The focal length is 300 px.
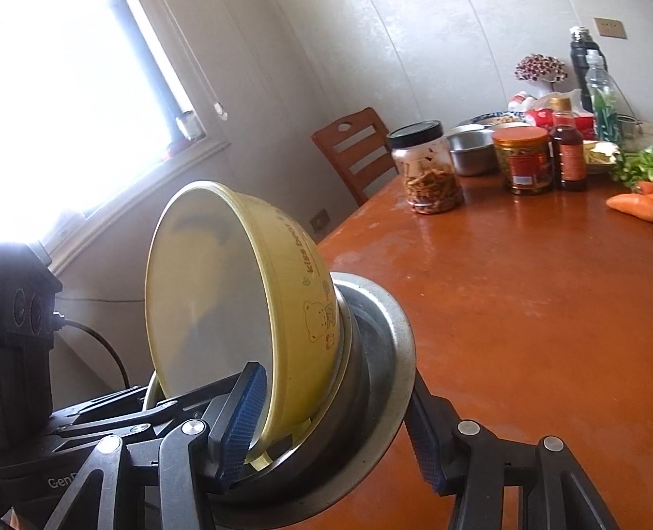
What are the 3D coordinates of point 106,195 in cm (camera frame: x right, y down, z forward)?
(-76.6, -26.4, 81.8)

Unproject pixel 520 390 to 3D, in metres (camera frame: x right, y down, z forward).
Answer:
(0.149, 0.093, 0.178)

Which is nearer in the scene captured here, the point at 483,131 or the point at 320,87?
the point at 483,131

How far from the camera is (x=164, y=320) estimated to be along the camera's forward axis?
14.3 cm

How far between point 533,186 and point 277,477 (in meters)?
0.495

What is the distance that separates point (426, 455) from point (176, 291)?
14.1cm

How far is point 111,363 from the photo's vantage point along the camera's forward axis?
776 mm

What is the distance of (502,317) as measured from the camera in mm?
243

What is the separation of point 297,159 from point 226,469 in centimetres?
137.7

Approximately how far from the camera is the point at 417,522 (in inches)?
5.22

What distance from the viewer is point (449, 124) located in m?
1.114

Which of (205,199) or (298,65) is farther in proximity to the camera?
(298,65)

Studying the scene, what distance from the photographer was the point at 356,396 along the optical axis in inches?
3.86

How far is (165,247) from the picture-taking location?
13.7cm

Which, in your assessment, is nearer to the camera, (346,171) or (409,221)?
(409,221)

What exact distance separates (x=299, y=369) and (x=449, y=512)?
16.2 centimetres

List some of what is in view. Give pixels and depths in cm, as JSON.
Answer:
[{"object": "flat grey metal plate", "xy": [388, 343], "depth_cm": 11.5}, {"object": "yellow bowl", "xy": [290, 319], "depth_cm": 7.9}, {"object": "red-labelled jar", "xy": [528, 159], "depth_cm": 36.0}, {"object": "snack jar", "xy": [431, 173], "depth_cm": 42.5}, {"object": "orange-brown table", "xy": [556, 324], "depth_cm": 20.5}, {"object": "steel bowl", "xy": [356, 347], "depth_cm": 10.6}]

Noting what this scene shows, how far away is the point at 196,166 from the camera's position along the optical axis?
99.2 centimetres
